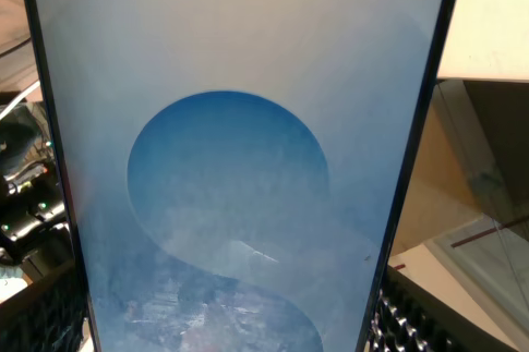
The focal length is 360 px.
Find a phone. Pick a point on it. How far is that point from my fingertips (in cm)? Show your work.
Where the fingertips would meet: pixel (227, 281), depth ≈ 9.5 cm
Phone: pixel (239, 72), depth ≈ 6.9 cm
Forward = object depth - fingertip depth = 6.9 - 9.5 = -2.6 cm
Right of the fingertips ≈ 0.3 cm
Down from the fingertips ≈ -5.0 cm
Straight-line distance = √(forward² + right² + down²) = √((-2.6)² + 0.3² + (-5.0)²) = 5.6 cm
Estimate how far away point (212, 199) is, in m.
0.080
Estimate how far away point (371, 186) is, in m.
0.075
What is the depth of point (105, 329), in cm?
9.5
